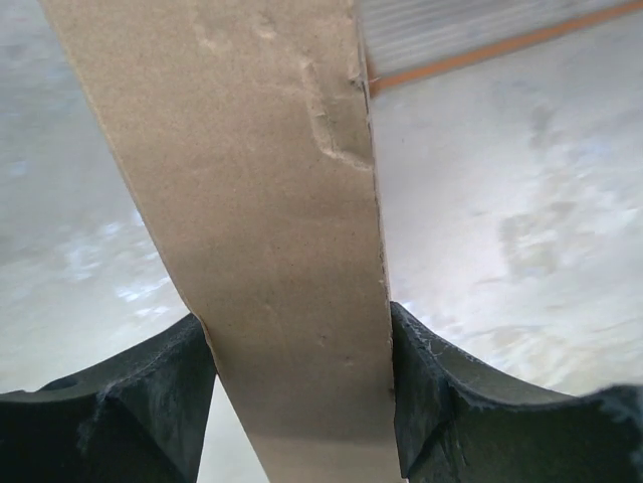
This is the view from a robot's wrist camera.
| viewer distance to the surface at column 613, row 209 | 50.0 cm |
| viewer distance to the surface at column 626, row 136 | 51.0 cm |
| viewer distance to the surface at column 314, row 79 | 7.9 cm |
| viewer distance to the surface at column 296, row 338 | 11.6 cm |
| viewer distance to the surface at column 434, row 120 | 45.6 cm |
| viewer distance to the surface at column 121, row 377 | 7.7 cm |
